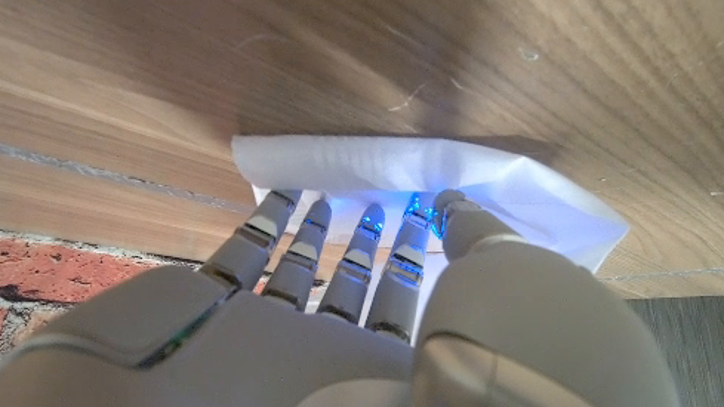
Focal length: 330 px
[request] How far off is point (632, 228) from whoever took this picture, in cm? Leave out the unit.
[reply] 25.2
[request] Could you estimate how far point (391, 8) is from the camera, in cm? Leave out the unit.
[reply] 10.1
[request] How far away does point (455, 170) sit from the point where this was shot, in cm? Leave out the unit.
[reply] 15.1
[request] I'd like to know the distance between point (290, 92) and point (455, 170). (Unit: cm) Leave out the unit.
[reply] 7.7
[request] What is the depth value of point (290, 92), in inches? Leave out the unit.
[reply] 5.3
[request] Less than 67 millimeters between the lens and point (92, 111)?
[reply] no
